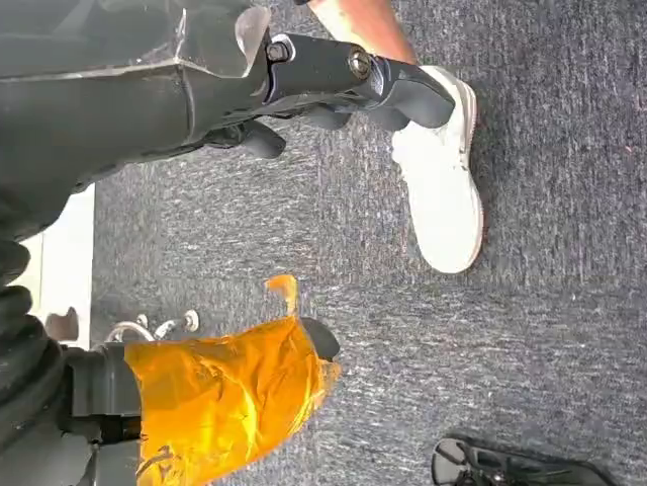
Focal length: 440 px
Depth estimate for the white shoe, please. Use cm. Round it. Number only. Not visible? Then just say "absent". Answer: 60
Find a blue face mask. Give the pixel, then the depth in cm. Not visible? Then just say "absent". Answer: absent
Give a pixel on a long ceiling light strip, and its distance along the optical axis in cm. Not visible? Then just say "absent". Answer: absent
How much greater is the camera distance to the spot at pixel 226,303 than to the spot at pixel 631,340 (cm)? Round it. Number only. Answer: 49
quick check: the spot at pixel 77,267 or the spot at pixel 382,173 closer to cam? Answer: spot at pixel 382,173
